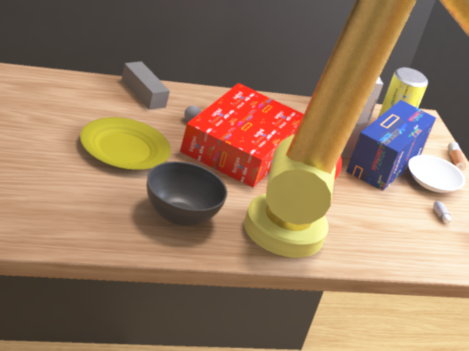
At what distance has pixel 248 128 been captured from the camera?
1.836 m

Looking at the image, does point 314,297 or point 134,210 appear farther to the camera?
point 314,297

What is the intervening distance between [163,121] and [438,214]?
51.6 centimetres

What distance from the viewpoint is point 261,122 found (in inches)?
73.38

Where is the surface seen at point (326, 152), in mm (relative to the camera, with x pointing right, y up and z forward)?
(137, 34, 1578)

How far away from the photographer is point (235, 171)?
1.797 meters

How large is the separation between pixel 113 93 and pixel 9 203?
1.326ft

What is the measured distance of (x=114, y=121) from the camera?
6.032 feet

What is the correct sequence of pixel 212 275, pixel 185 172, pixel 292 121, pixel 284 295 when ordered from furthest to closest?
pixel 284 295, pixel 292 121, pixel 185 172, pixel 212 275

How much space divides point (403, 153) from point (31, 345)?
3.852ft

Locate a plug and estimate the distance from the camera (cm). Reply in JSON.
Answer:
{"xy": [442, 212], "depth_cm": 184.7}

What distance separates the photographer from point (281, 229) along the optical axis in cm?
165.7

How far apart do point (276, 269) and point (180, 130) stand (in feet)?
1.251

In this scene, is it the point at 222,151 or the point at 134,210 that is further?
the point at 222,151

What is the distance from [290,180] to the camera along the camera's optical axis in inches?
62.69

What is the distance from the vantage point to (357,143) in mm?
1877

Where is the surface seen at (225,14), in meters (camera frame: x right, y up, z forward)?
(-0.019, 0.331, 2.182)

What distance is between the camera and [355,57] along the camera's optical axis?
149.0 cm
